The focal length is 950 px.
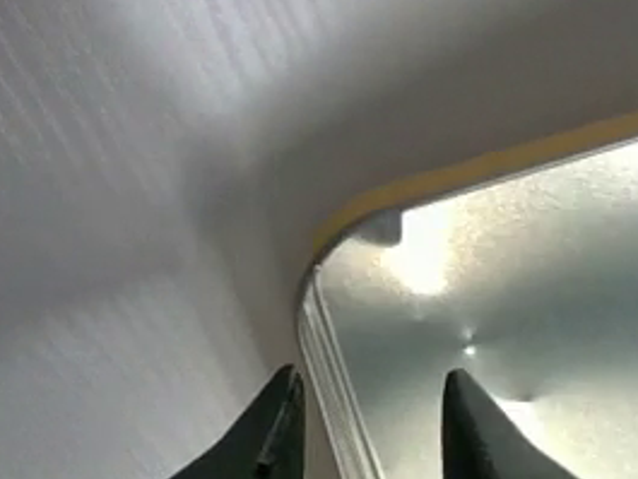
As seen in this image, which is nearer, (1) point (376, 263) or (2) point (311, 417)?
(1) point (376, 263)

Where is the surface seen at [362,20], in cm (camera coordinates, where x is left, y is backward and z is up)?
(-0.8, -16.6, 3.8)

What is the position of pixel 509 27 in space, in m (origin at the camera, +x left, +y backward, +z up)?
(-0.037, -0.182, 0.041)

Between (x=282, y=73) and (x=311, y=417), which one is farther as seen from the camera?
(x=311, y=417)

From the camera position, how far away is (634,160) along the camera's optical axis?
0.152 metres

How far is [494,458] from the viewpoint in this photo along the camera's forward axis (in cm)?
10.2

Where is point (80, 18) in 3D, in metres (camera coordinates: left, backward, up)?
(0.035, -0.142, 0.032)

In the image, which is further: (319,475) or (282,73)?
(319,475)

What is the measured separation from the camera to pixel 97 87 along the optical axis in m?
0.147

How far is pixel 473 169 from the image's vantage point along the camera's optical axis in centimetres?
15.4

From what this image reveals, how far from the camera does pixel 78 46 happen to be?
0.144 metres

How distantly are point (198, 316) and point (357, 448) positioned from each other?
0.127 ft

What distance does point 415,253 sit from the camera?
0.511 feet

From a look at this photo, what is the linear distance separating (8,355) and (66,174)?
1.23 inches

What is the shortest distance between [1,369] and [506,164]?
88 millimetres

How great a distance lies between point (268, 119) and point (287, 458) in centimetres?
6.8

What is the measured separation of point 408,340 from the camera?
165 millimetres

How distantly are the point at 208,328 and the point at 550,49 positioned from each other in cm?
8.7

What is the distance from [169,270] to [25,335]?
0.084ft

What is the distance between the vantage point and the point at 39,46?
141 millimetres

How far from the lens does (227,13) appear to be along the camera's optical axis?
153 millimetres
